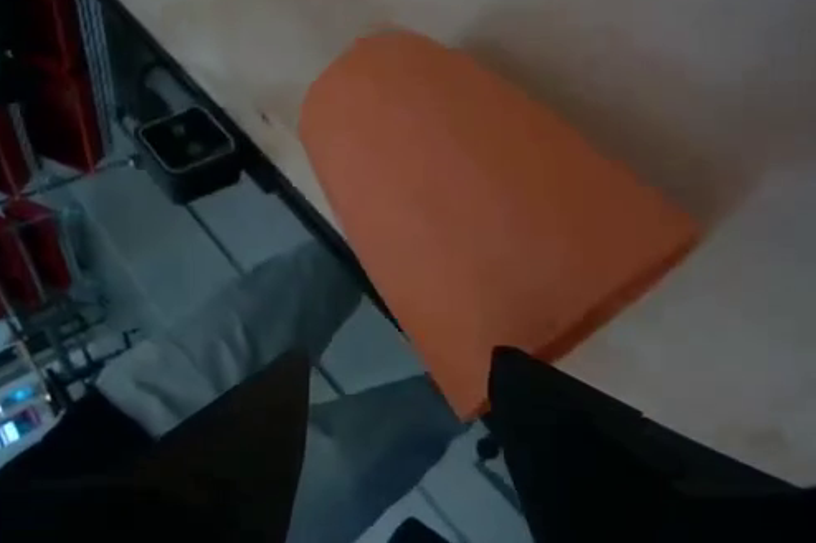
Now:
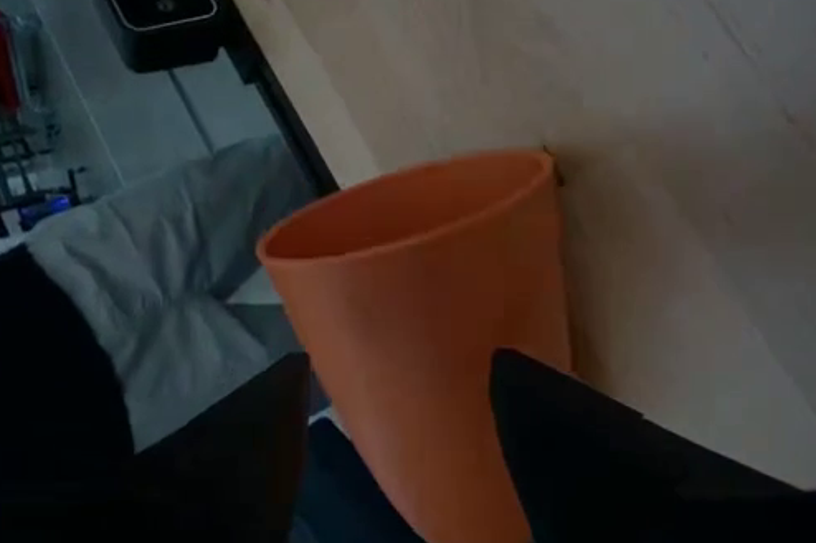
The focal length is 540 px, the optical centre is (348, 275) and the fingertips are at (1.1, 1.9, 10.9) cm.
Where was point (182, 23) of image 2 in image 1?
[209, 160]
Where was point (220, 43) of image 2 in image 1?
[240, 167]
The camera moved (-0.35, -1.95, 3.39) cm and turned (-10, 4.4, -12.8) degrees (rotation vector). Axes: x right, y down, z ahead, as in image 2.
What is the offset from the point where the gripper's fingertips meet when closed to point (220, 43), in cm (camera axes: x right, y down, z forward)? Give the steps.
Match in image 1: (240, 167)
Lens distortion: small, but there's too little parallax to triangulate reliably
Depth by eye: about 25.4 cm
Right of the camera = (x - centre x) * depth / focal length = (220 - 348) * 25.4 / 540 = -6.0 cm
Down from the camera = (y - centre y) * depth / focal length = (43 - 275) * 25.4 / 540 = -10.9 cm
Offset = (right, down, depth) - fingertips = (-6.0, -10.9, 25.4) - (1.1, 1.9, 10.9) = (-7.1, -12.8, 14.5) cm
Between the fingers? no
